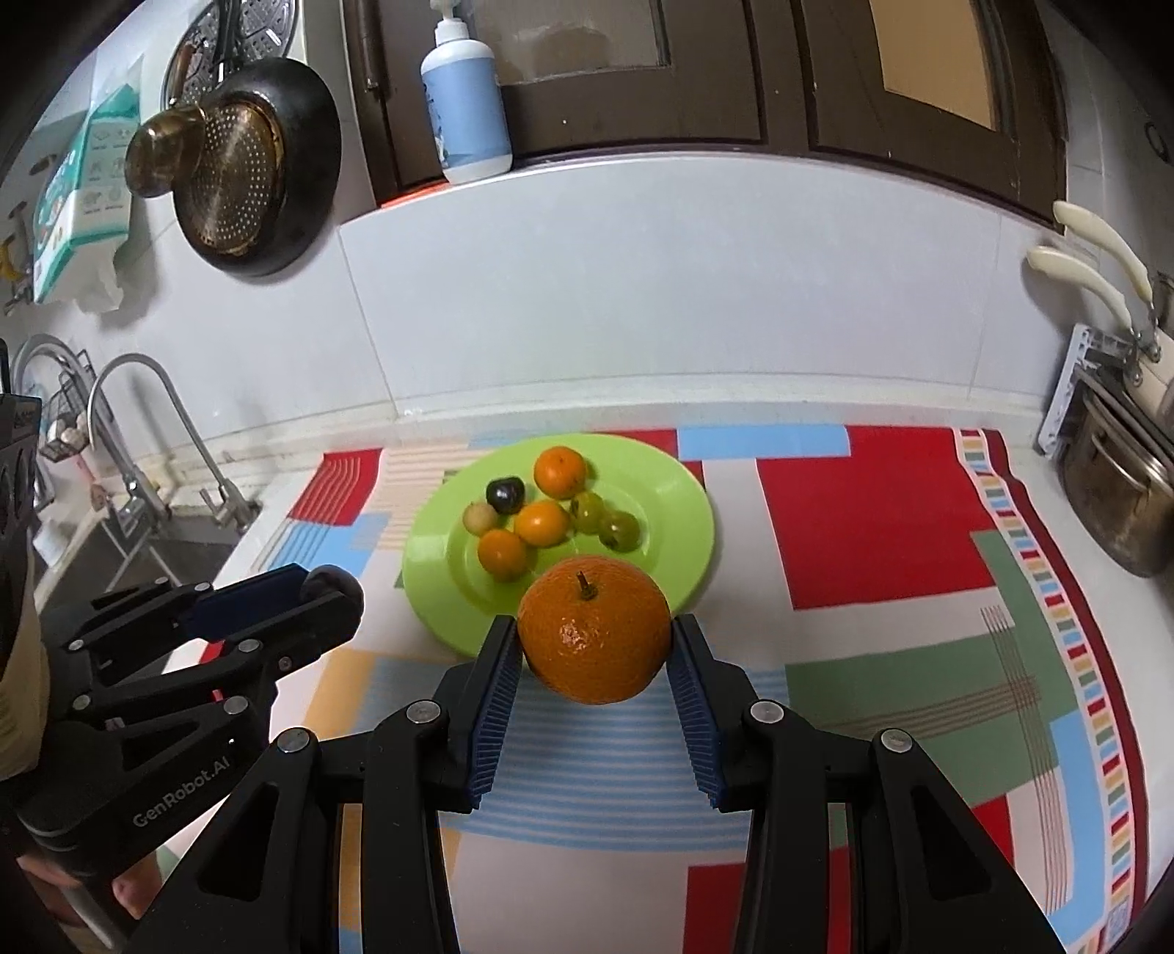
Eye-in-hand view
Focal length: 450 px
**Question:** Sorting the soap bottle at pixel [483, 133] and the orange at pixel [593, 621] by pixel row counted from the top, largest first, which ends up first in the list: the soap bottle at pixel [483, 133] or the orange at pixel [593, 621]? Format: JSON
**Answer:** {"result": "the orange"}

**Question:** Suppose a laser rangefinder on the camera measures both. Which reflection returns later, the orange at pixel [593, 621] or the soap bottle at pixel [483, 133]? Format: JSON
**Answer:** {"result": "the soap bottle"}

